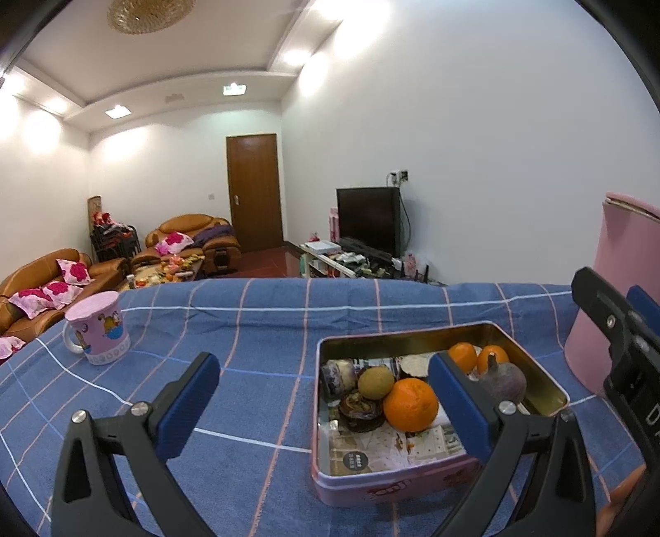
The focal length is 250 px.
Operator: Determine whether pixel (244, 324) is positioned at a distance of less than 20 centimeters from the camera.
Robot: No.
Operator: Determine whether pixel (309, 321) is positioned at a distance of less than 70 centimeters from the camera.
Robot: Yes.
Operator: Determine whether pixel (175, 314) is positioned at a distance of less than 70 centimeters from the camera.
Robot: Yes.
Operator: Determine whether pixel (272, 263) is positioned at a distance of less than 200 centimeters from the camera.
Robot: No.
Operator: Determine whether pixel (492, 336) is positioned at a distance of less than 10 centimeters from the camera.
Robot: No.
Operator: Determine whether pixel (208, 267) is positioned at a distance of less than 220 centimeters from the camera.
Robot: No.
